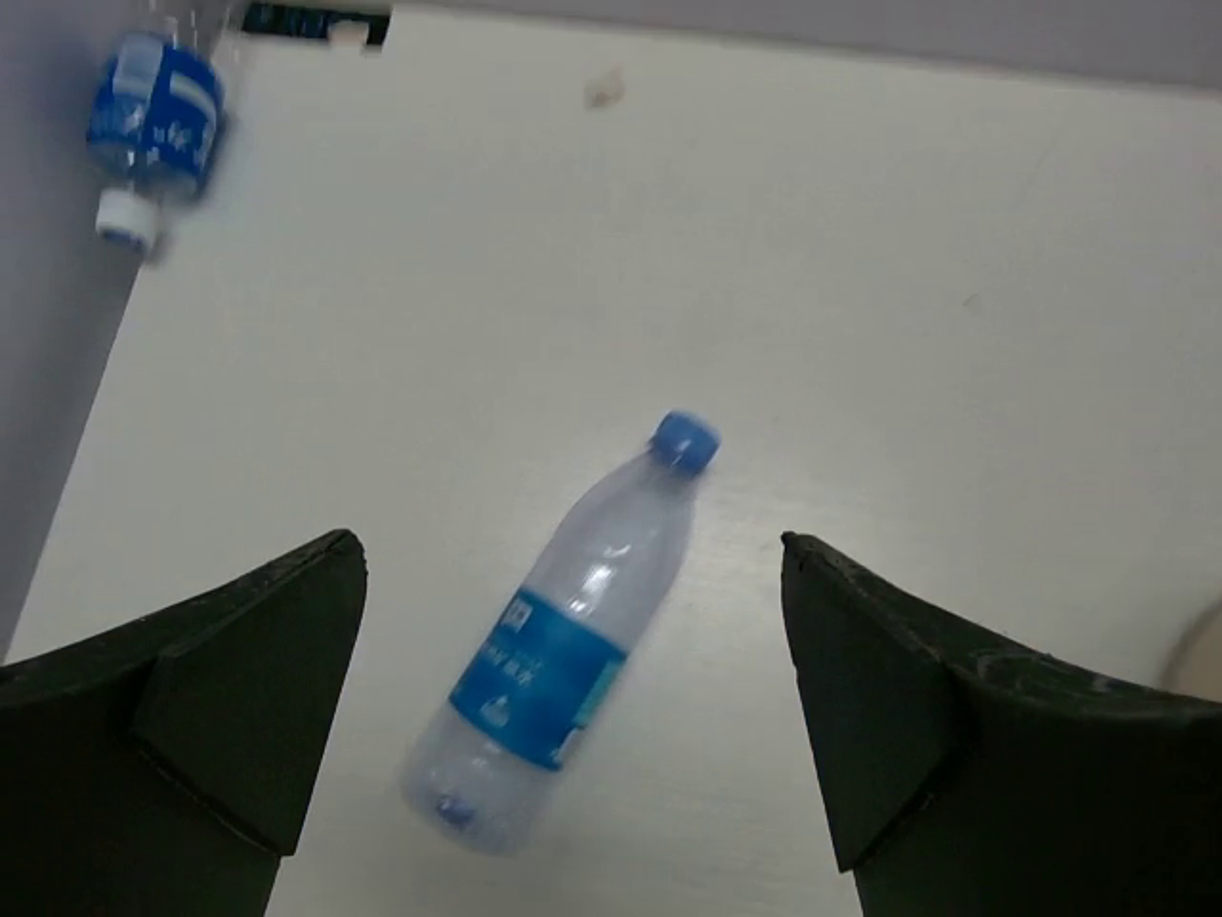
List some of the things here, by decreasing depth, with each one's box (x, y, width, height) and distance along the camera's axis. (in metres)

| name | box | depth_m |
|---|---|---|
| plastic water bottle | [86, 0, 145, 254] | 0.422 |
| beige round object | [1165, 608, 57, 95] | 0.370 |
| plastic water bottle | [401, 413, 319, 441] | 0.330 |

